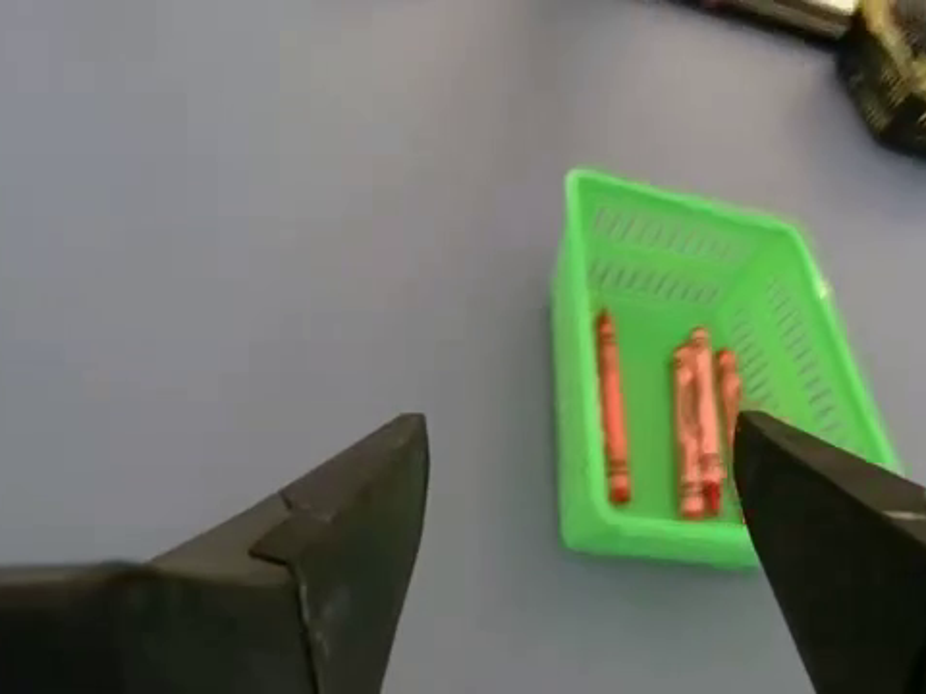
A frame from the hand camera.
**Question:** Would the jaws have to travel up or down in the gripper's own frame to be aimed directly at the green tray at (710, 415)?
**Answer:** down

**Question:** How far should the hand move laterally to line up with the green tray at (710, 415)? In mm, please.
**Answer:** 67 to the right

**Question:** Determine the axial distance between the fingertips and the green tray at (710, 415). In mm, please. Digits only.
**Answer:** 139

